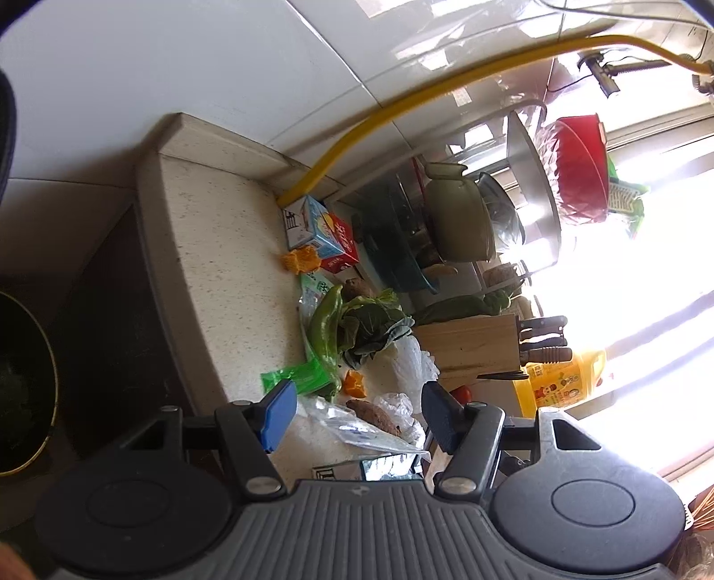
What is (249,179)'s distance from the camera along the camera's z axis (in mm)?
355

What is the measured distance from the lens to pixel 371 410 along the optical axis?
35.5 centimetres

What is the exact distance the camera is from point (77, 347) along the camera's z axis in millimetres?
383

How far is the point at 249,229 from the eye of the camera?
1.073 feet

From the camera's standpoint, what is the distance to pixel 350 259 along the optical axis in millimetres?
444

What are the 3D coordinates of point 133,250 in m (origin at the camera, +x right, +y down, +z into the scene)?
(-0.232, -0.061, 0.282)

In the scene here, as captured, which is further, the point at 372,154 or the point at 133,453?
the point at 372,154

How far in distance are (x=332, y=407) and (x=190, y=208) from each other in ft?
0.712

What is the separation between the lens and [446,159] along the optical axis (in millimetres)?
506

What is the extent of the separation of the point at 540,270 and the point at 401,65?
1.645ft

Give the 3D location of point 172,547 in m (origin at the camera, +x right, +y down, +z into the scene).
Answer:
(-0.031, 0.040, 0.038)

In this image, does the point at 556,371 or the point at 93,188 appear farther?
the point at 556,371

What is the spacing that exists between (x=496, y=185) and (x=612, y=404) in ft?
2.270

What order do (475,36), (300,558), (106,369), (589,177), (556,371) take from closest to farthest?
(300,558) → (475,36) → (106,369) → (589,177) → (556,371)

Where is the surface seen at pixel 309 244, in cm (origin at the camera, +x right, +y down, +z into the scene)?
(-5.8, -7.4, 37.5)

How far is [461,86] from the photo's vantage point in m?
0.306

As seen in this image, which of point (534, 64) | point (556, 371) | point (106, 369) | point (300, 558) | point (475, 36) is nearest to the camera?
point (300, 558)

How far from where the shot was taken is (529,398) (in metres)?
0.676

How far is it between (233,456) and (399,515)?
0.041 meters

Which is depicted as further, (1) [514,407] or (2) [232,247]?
(1) [514,407]

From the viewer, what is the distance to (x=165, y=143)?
0.228 m

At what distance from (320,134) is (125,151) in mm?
221

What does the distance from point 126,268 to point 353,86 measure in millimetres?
303
